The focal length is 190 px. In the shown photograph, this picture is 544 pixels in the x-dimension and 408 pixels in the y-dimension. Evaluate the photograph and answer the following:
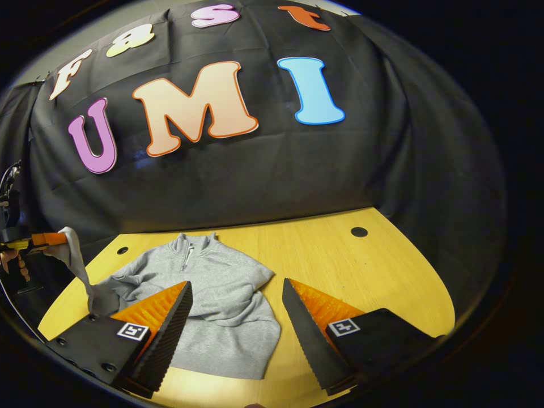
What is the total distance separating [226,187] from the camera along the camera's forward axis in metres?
0.579

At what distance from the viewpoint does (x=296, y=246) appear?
499 millimetres

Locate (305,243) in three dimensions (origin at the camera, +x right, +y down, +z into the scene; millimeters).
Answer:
(97, 127, 502)

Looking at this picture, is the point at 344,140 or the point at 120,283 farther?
the point at 344,140

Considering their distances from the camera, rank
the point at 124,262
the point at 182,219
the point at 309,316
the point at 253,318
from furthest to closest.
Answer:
the point at 182,219
the point at 124,262
the point at 253,318
the point at 309,316

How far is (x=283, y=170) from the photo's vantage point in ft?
1.896

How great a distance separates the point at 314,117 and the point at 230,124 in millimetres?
271

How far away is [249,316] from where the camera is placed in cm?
28.4

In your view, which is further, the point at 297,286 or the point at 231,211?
the point at 231,211

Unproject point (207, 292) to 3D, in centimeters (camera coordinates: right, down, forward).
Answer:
(-12.6, 21.0, 31.9)

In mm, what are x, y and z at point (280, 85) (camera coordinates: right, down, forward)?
(49, -425, 464)

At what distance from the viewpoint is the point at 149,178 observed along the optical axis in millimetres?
520

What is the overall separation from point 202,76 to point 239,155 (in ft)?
1.099

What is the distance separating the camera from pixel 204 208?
0.599 m

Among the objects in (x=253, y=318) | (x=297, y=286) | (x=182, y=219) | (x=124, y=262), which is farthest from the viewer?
(x=182, y=219)

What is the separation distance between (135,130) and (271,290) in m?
0.667

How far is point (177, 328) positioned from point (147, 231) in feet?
2.299

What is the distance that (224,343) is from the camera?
219 mm

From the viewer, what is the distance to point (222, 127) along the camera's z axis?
1.623ft

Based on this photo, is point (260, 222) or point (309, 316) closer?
point (309, 316)

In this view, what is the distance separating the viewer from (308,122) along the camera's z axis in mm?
523

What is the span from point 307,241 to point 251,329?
31.9 cm

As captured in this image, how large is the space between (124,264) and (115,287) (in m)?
0.159
